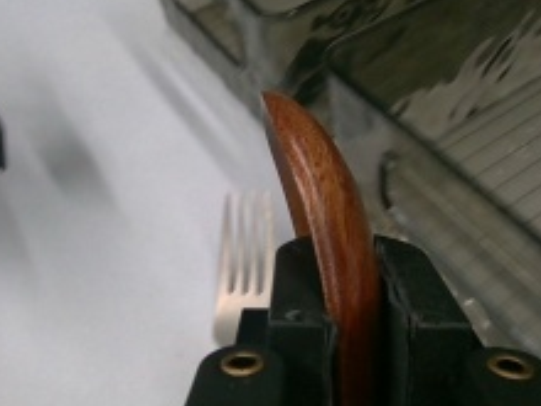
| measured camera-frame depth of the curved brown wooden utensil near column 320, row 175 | 0.087 metres. |
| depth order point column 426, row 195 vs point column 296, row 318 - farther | Point column 426, row 195. |
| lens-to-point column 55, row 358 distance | 0.213 metres. |
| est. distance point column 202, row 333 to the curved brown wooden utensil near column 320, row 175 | 0.138 metres. |
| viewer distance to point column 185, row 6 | 0.290 metres. |
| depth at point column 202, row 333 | 0.208 metres. |
